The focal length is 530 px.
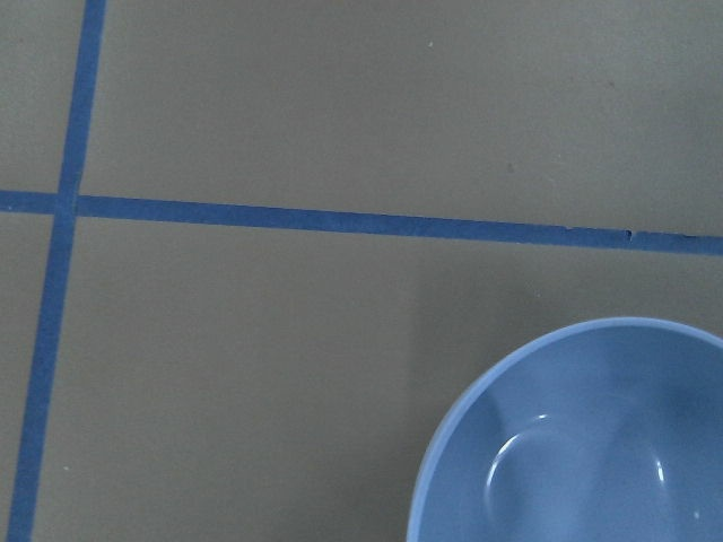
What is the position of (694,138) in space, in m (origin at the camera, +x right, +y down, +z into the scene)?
(0.168, -0.069, 0.265)

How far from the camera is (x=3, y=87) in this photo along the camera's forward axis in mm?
241

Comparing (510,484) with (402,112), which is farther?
(402,112)

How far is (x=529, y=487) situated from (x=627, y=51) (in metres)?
0.221

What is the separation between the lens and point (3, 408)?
22.1 cm

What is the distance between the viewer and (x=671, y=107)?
0.267 meters

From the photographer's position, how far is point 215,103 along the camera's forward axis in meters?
0.248

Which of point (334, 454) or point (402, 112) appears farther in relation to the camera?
point (402, 112)

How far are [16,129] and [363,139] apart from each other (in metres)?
0.159

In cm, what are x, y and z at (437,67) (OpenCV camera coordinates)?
(3.7, -10.3, 26.0)

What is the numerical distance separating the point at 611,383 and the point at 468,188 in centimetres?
10.8

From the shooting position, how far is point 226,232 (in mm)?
240

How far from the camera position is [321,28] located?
25.8cm

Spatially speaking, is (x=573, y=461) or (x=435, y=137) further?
(x=435, y=137)

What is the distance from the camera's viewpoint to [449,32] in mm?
264

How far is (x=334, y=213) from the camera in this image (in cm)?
24.5

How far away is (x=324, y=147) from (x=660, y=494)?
21.7 centimetres

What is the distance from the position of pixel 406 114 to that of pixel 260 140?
0.071m

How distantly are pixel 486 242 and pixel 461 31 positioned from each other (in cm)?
10.9

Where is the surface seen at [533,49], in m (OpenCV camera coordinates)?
(0.087, -0.114, 0.266)

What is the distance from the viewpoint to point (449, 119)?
25.7cm
